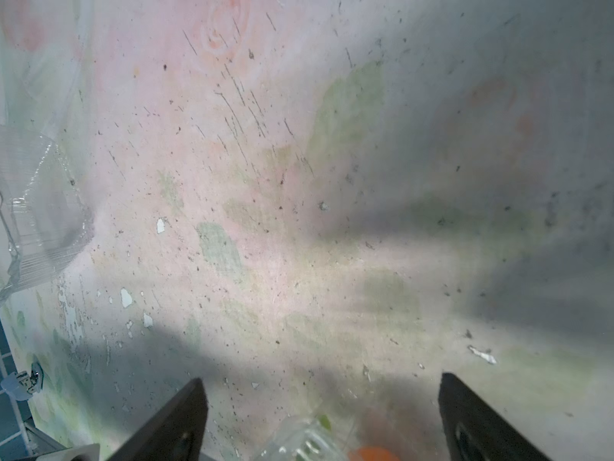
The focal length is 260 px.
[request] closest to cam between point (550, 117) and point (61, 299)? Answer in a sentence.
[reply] It looks like point (550, 117) is nearer.
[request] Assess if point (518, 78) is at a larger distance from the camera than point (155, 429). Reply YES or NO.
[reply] YES
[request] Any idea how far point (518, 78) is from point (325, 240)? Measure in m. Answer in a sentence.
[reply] I get 0.102 metres.
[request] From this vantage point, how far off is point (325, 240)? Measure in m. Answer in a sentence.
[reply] It's about 0.145 metres away.
